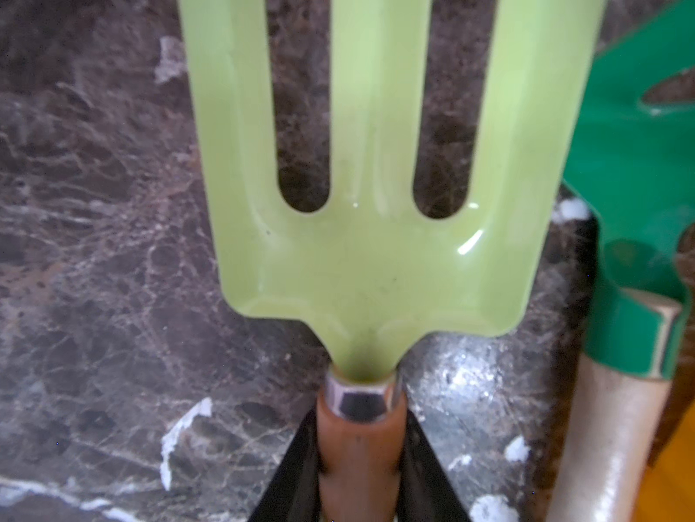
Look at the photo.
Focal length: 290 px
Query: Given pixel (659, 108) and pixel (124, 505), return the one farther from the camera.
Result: Pixel (124, 505).
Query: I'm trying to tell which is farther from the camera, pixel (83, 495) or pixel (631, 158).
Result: Pixel (83, 495).
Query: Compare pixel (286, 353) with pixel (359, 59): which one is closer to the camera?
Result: Pixel (359, 59).
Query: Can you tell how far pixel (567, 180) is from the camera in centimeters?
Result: ~7 cm.
